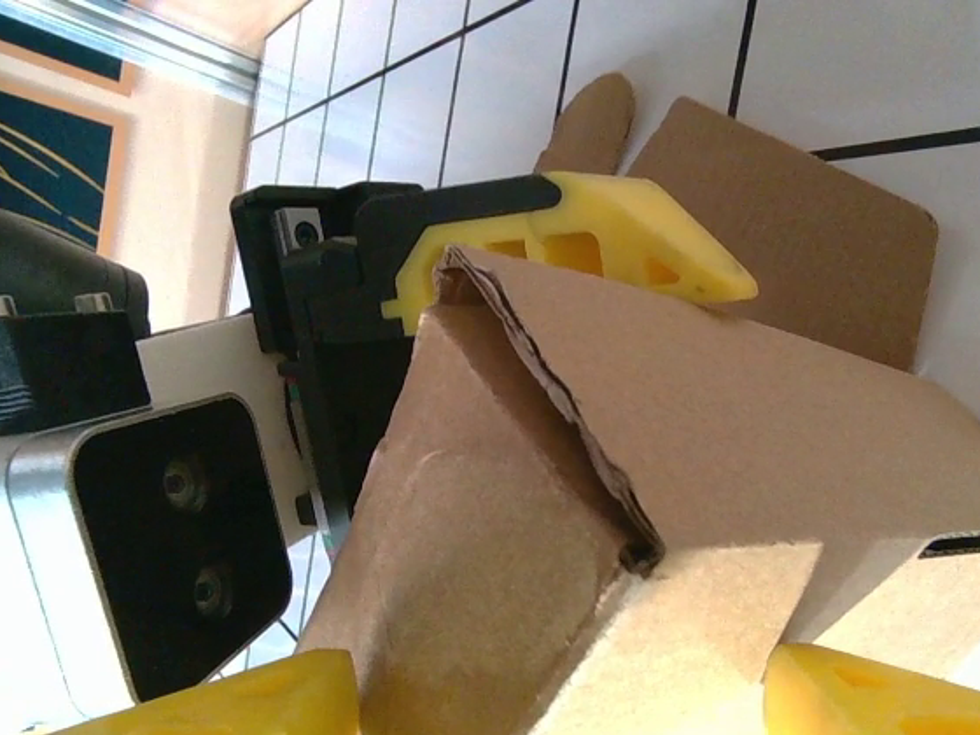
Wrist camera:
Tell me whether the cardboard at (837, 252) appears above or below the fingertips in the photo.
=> above
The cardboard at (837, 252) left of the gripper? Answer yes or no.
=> no
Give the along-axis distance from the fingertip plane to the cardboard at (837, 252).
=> approx. 0.134 m
